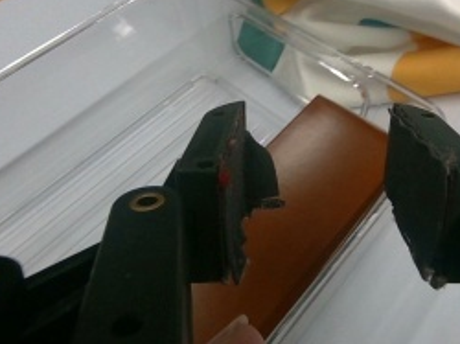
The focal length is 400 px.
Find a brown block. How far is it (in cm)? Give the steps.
Position in the image: (310, 206)
Opposite edges: (244, 314), (354, 116)
Size in the image = sqrt((354 - 244)**2 + (314 - 116)**2) = 227 px
Actual size ~ 8.8 cm
Distance = focal length * actual size / size in the image = 400 * 8.8 / 227 = 15.5 cm
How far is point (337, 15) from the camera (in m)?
0.235
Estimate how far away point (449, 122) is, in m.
0.242
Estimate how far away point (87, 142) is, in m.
0.238
